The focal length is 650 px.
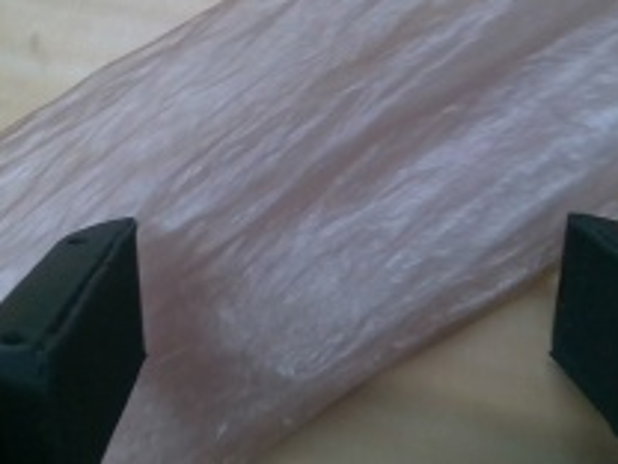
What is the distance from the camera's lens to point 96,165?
12.9 centimetres

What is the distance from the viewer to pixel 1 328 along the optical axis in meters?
0.066

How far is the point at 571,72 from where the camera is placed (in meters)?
0.119

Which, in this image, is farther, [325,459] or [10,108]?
[10,108]

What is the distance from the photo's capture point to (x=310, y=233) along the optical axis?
11.9cm

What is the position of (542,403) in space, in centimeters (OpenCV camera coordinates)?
(3.8, 2.8, 10.9)

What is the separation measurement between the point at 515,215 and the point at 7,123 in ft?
0.342

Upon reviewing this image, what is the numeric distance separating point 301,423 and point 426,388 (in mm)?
22

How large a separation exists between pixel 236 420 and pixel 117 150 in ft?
0.190

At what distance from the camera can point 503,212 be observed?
0.331 ft

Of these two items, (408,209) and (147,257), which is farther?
(408,209)

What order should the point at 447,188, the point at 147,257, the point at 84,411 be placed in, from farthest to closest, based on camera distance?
the point at 447,188, the point at 147,257, the point at 84,411

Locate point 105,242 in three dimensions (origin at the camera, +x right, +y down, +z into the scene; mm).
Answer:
(-27, 1, 85)

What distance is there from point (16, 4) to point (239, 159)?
0.228 feet

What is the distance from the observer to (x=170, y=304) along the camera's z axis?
0.097 m

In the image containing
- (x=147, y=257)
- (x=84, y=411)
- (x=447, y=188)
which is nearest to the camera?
(x=84, y=411)

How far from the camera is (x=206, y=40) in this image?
0.437 feet

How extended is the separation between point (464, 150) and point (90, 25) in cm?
8.5

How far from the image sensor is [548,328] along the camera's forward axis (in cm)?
10.9

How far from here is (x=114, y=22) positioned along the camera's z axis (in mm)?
138

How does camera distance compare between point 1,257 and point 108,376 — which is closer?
point 108,376

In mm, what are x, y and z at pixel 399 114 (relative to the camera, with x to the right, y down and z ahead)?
(17, -22, 122)
